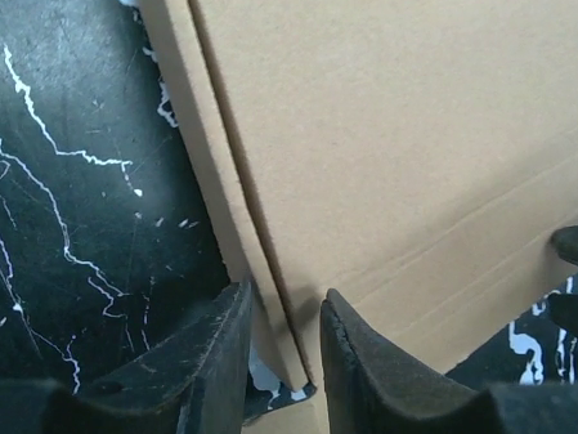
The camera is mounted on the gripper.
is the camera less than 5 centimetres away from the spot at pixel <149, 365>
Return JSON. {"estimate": false}
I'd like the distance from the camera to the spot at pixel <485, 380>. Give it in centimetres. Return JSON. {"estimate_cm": 26.5}
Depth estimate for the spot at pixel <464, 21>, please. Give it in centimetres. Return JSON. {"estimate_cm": 16.8}
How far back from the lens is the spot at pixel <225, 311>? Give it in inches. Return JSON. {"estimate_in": 4.7}
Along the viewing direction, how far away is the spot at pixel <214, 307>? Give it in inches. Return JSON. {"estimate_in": 4.9}
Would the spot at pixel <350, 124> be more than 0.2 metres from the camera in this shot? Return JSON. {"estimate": false}
